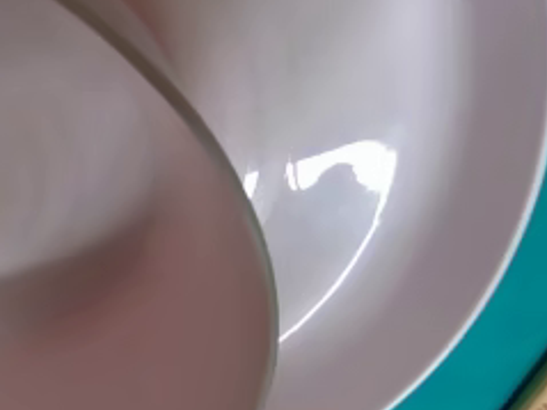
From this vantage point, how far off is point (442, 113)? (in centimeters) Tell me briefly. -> Point (442, 113) is at a depth of 12.8 cm.
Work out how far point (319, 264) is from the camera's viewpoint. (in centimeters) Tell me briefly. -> The camera sees point (319, 264) at a depth of 14.4 cm.
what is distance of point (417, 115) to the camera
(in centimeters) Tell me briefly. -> The distance from the camera to point (417, 115) is 12.9 cm.
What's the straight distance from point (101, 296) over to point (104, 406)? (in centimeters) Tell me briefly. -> In the real scene, point (101, 296) and point (104, 406) are separated by 2.2 cm, point to point.
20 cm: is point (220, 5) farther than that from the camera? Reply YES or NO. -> NO.
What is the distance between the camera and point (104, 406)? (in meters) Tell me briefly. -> Measured from the camera, point (104, 406) is 0.140 m away.
